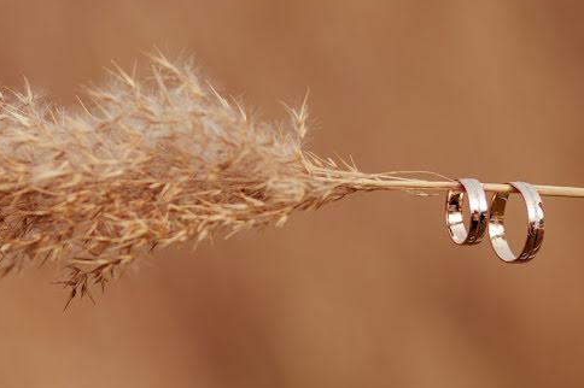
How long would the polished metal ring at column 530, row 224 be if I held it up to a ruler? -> 0.9 inches
